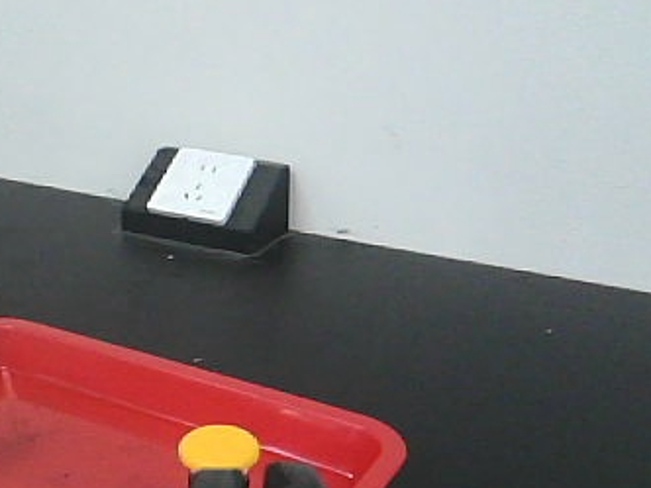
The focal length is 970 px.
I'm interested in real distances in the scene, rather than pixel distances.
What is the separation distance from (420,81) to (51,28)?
0.409 meters

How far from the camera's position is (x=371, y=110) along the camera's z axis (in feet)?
3.043

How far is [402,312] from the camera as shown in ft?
2.657

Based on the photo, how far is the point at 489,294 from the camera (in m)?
0.857

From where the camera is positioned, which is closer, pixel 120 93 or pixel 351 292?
pixel 351 292

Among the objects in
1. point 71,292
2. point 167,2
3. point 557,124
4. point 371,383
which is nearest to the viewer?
point 371,383

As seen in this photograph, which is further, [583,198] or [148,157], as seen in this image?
[148,157]

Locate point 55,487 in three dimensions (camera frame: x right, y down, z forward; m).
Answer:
(-0.153, 0.139, 0.534)

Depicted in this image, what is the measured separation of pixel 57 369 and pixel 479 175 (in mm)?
441

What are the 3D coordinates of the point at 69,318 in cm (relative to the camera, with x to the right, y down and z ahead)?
(-20.6, 6.0, 76.2)

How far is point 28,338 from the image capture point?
65.8 centimetres

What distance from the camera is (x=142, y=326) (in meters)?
0.755

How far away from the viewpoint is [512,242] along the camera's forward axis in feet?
3.008

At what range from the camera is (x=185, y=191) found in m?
0.955

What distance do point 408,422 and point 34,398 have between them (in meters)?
0.250

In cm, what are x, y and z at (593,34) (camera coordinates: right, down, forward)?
(22.0, -17.3, 83.5)

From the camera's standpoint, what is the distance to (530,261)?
91.6 centimetres

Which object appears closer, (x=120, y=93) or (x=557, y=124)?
(x=557, y=124)

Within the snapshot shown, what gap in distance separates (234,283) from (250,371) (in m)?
0.171

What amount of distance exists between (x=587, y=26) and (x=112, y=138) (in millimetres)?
499

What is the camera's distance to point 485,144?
897 mm

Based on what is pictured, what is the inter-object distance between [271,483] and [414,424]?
53.7 cm

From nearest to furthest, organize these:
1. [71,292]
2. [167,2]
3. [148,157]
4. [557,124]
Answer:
[71,292] < [557,124] < [167,2] < [148,157]
